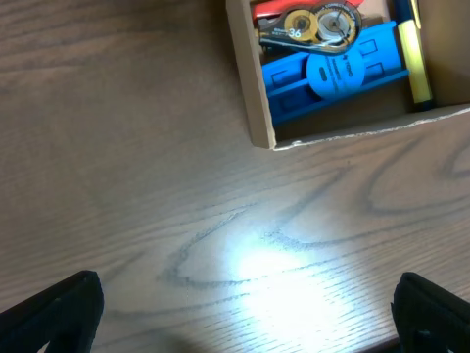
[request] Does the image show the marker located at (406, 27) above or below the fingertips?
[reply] Above.
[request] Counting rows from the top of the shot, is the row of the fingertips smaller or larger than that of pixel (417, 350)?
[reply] Smaller.
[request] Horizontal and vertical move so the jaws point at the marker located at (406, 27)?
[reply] Right by 149 millimeters, up by 67 millimeters.
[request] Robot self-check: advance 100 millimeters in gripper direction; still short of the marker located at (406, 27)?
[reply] Yes.
